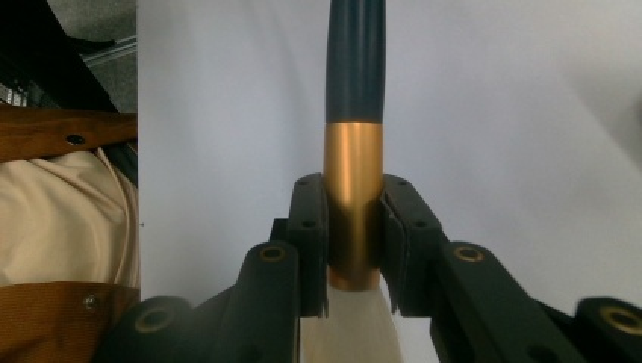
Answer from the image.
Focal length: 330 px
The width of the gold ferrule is 1.3cm.
